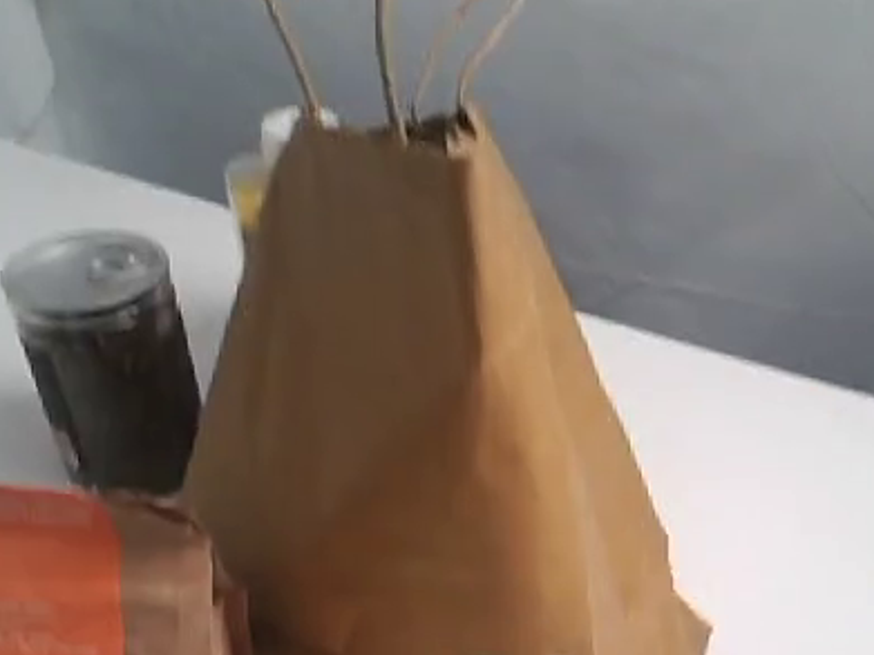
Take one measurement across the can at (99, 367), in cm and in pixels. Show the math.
Physical span ~ 7.2 cm
Edge pixels: (35, 383), (187, 346)
Apparent span = sqrt((187 - 35)**2 + (383 - 346)**2) = 156 px
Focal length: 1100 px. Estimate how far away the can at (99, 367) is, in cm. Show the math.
Distance = focal length * physical span / apparent span = 1100 * 7.2 / 156 = 50.8 cm
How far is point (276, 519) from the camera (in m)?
0.406
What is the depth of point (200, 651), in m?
0.361
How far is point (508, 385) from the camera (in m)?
0.332
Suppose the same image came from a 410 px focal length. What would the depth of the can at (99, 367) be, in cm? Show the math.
Distance = focal length * physical span / apparent span = 410 * 7.2 / 156 = 18.9 cm
